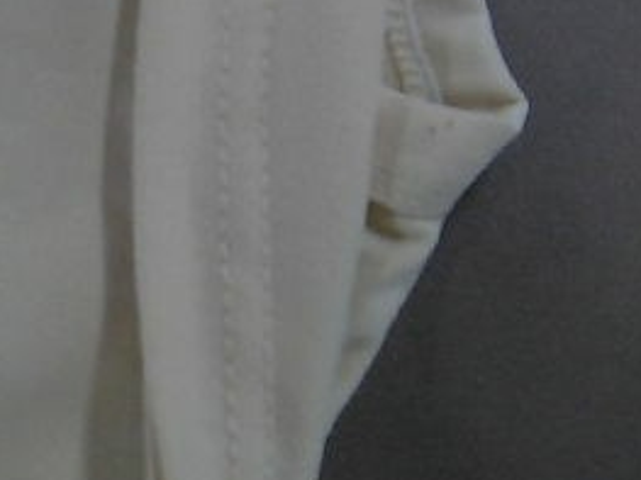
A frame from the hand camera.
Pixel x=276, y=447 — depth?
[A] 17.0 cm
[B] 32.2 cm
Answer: A
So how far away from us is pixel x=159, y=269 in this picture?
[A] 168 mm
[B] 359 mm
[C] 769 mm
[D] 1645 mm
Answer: A
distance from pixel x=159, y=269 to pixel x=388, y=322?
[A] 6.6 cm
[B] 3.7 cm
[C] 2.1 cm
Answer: B
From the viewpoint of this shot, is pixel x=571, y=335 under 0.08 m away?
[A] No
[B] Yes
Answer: A
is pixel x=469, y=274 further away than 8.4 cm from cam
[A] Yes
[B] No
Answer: A
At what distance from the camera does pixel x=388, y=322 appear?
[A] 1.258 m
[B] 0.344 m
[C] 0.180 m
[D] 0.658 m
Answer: C
